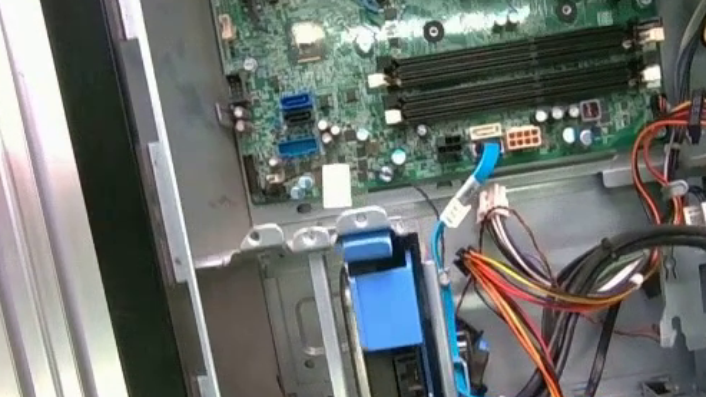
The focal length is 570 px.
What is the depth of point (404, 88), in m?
0.329
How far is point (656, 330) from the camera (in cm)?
36.3
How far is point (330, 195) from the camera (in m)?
0.287
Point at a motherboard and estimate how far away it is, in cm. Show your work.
Pixel: (393, 40)
Edge pixels: (222, 59), (656, 59)
Apparent size = 656 - 222 = 434 px
Actual size: about 24.8 cm
Depth = focal length * actual size / apparent size = 570 * 24.8 / 434 = 32.6 cm
